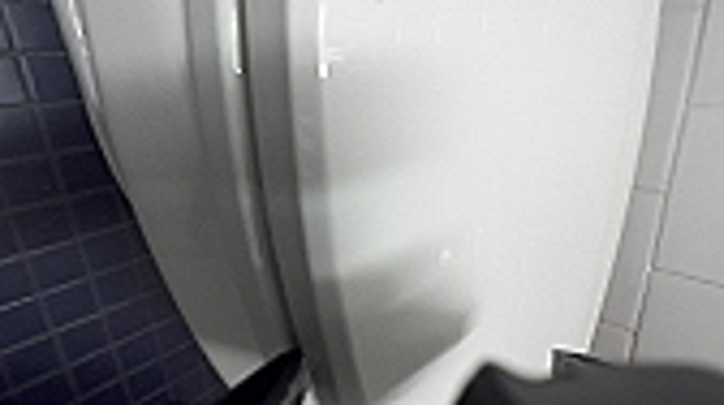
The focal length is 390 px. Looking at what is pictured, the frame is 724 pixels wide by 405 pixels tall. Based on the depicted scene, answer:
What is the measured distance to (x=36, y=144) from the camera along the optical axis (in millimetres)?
423

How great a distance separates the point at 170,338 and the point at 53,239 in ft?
0.687

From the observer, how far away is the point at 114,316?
50.6cm

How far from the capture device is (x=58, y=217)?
44.7cm

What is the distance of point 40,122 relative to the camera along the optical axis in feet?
1.387

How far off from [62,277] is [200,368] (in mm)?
247

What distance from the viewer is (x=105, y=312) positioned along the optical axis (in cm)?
49.8

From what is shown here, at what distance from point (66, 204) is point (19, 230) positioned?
5.1 centimetres

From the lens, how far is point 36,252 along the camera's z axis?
438 mm

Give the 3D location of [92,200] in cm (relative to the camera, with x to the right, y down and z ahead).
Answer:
(-32.1, -1.6, 46.7)

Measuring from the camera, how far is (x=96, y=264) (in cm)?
48.3

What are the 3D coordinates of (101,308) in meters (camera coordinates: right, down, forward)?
(-0.328, 0.122, 0.494)

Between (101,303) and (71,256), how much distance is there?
0.073 m

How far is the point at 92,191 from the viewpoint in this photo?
0.466 meters

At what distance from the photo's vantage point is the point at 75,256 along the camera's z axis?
46.5 centimetres

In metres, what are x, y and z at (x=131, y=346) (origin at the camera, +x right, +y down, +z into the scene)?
(-0.309, 0.183, 0.527)

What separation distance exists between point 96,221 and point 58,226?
3.9 cm
